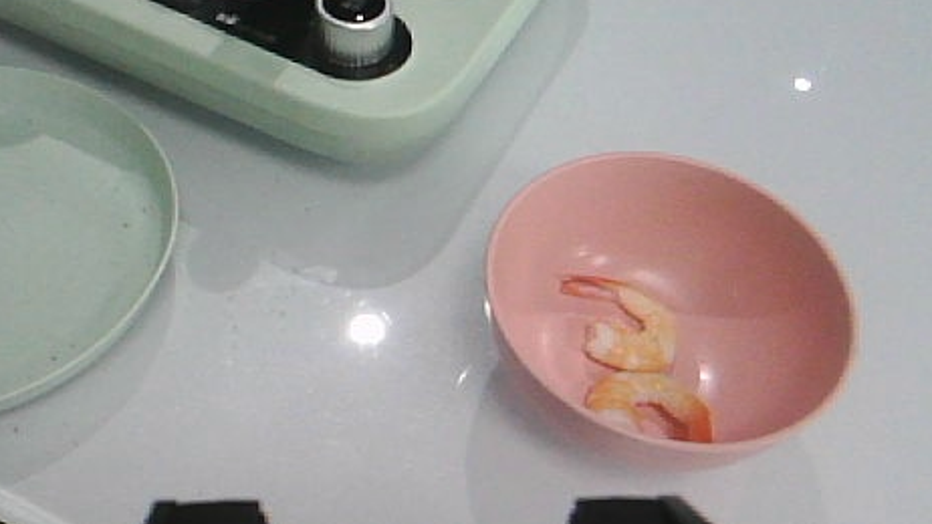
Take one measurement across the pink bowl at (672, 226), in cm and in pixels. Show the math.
True size ≈ 13.1 cm
Edge pixels: (543, 175), (796, 427)
Size in pixels = sqrt((796 - 543)^2 + (427 - 175)^2) = 357 px
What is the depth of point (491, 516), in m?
0.370
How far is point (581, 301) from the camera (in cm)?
41.5
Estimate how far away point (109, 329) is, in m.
0.375
